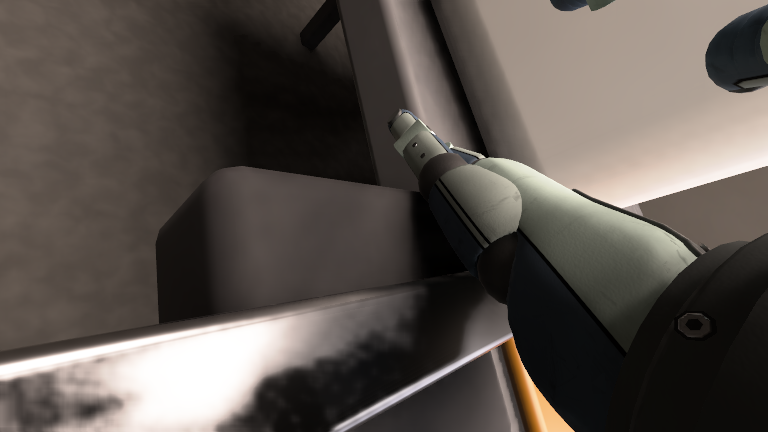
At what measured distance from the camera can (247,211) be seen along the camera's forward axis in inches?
2.62

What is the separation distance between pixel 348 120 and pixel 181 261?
132.6 centimetres

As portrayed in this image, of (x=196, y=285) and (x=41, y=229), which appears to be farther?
(x=41, y=229)

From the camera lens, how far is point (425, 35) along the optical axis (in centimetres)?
29.4

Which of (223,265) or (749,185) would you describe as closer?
(223,265)

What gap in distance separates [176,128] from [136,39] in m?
0.248

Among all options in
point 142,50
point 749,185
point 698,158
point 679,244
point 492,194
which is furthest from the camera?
point 749,185

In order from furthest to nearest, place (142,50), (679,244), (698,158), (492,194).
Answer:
(142,50)
(698,158)
(492,194)
(679,244)

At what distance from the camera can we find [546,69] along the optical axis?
23.1 cm

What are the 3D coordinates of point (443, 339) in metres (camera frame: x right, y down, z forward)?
(0.016, 0.033, 0.088)

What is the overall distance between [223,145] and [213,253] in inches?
38.00

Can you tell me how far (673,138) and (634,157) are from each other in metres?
0.021

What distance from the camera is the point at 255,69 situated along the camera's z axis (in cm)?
108.2

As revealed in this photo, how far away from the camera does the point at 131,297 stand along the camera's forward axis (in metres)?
0.665

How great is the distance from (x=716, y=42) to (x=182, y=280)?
118mm

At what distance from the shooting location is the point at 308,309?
2.49 inches

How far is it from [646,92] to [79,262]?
863 mm

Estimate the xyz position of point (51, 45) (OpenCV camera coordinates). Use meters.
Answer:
(-0.709, -0.364, 0.708)

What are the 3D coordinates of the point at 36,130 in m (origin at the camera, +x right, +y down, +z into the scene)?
(-0.676, -0.166, 0.645)

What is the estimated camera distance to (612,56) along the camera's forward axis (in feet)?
0.678

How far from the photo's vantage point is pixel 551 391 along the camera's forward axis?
0.202 feet

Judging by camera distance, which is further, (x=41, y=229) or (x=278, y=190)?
(x=41, y=229)

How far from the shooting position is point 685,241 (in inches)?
2.38
